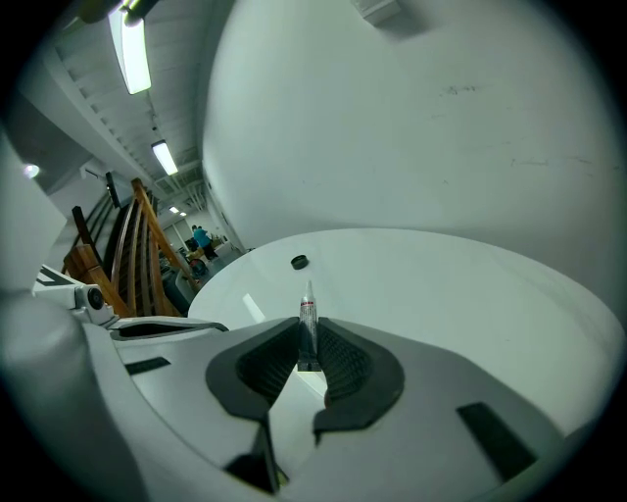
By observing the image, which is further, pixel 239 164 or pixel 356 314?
pixel 239 164

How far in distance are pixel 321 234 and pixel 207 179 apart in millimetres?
3504

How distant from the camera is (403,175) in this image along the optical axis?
12.58 inches

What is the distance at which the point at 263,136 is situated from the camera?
0.630 m

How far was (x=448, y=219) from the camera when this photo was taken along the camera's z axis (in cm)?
28.5

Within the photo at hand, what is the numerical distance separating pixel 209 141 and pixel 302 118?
1771mm

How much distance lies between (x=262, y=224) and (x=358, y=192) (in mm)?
1045

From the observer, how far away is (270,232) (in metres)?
1.247

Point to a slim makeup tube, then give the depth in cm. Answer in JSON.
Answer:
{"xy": [307, 315], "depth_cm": 11.4}

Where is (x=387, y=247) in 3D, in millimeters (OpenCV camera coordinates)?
(191, 0, 356)

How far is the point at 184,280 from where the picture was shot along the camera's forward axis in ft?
5.945

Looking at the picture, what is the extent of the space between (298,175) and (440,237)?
568 millimetres

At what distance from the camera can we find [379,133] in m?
0.301

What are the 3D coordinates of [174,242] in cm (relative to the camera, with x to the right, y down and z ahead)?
(-437.9, -15.5, 371.9)

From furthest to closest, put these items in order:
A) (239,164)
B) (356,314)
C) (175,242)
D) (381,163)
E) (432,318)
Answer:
(175,242) > (239,164) > (381,163) > (356,314) > (432,318)

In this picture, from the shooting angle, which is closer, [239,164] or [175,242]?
[239,164]

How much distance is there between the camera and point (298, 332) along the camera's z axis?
104 mm

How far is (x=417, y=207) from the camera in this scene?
1.091ft
